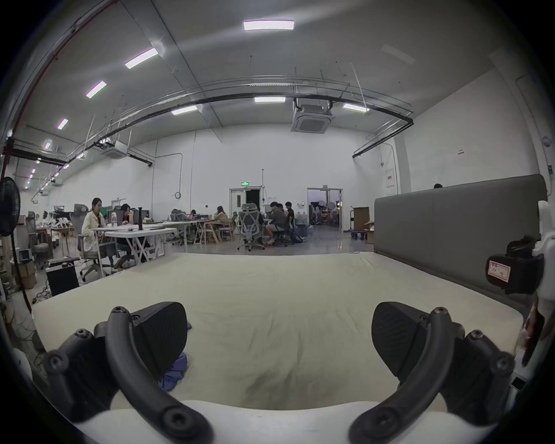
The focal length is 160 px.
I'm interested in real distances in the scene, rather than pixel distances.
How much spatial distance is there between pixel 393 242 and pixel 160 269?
1760 millimetres

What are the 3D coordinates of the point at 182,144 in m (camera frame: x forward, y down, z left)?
(6.874, -3.990, 4.875)

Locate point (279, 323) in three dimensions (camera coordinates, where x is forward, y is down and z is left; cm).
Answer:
(48.4, 33.5, -0.5)

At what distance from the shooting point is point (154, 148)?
266.56 inches

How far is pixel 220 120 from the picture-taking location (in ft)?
20.894

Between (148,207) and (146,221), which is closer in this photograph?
(146,221)

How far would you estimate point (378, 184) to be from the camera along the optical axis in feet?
24.201

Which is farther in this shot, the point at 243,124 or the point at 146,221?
the point at 243,124

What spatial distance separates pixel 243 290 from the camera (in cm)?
73.6

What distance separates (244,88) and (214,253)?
5.352 metres

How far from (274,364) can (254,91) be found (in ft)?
21.465

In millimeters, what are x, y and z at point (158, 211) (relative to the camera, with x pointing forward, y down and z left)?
(6946, -581, 6042)

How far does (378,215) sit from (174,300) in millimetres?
1620

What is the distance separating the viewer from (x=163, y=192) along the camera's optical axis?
6.931m

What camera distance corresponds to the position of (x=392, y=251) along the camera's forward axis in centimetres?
112.1

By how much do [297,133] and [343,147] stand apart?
239.1 centimetres

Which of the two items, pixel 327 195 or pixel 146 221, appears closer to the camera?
pixel 146 221

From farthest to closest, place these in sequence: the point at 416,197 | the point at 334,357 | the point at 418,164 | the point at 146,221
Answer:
the point at 418,164, the point at 146,221, the point at 416,197, the point at 334,357

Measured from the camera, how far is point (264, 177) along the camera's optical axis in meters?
7.188

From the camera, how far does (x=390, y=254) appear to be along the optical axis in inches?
44.82

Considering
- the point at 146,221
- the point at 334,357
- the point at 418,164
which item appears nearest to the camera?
the point at 334,357

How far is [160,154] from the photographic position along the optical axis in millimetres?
6822

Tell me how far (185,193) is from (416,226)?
8278 millimetres
